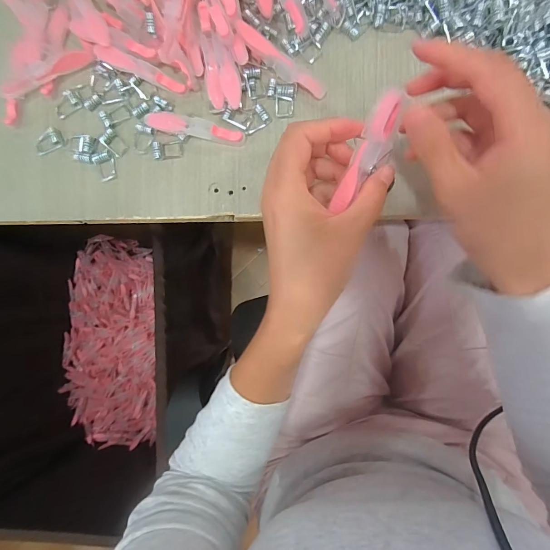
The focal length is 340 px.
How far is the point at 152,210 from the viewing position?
0.897 ft

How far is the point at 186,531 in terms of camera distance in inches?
8.48

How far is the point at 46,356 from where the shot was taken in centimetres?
90.8

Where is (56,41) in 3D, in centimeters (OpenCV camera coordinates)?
(-18.0, -19.2, 28.1)

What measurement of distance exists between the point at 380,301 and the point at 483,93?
0.652 ft

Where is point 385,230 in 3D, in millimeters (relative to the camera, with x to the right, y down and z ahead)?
(101, -41, 314)

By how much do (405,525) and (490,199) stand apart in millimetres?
190

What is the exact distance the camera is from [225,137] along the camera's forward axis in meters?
0.26

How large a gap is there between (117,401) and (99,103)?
2.811ft

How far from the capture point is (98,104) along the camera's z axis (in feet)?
0.91

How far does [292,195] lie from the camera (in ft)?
0.62

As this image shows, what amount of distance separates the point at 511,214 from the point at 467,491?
0.28 m

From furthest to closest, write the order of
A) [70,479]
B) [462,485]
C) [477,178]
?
[70,479] → [462,485] → [477,178]

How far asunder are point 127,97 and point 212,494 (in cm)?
31.3

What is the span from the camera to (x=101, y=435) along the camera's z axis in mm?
947

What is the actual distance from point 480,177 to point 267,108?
0.17 m

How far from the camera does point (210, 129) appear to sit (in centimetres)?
26.1

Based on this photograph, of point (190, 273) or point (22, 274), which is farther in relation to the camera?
point (22, 274)

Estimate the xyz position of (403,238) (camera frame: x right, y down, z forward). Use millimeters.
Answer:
(123, -34, 326)

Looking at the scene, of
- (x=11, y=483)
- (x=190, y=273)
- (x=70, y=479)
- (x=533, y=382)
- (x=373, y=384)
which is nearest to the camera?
(x=533, y=382)

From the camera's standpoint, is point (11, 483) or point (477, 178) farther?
point (11, 483)

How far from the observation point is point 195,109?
10.78 inches

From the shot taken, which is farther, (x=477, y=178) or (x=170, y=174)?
(x=170, y=174)
